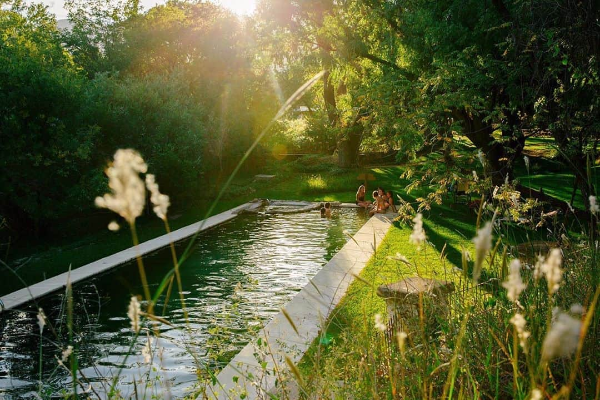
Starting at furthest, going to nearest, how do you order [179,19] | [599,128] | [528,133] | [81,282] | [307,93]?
[307,93] > [179,19] > [528,133] > [81,282] > [599,128]

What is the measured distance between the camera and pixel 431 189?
19.1 m

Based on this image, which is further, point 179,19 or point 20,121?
point 179,19

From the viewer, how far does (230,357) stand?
5.62m

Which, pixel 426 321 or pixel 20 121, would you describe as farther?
pixel 20 121

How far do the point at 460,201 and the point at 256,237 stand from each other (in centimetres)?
797

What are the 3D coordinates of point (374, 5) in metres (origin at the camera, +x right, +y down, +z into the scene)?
(2.25, -5.85, 14.23)

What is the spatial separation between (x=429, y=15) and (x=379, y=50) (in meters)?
4.57

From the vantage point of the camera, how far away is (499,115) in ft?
30.0

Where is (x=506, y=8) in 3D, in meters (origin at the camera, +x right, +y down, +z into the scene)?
(4.51, -4.16, 10.27)

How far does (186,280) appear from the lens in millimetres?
8930

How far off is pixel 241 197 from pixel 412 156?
984 centimetres

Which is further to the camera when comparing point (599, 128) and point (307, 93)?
point (307, 93)

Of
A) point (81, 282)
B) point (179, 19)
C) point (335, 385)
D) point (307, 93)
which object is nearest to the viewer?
point (335, 385)

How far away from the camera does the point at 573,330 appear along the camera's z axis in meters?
0.84

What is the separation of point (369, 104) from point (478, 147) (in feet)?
12.9

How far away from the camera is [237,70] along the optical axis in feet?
80.5

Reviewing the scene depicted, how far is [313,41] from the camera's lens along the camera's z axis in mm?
19516

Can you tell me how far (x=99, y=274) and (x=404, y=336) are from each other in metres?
8.90

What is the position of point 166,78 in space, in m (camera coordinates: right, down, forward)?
(-5.35, -4.87, 18.97)

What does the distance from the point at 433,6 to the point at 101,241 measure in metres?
10.2

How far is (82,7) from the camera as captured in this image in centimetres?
2972

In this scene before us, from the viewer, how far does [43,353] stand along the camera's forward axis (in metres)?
6.04
